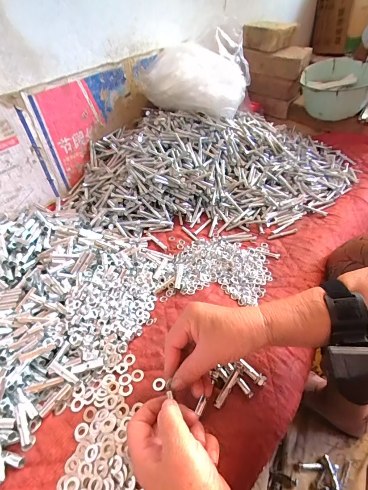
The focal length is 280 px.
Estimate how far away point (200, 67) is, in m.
0.586
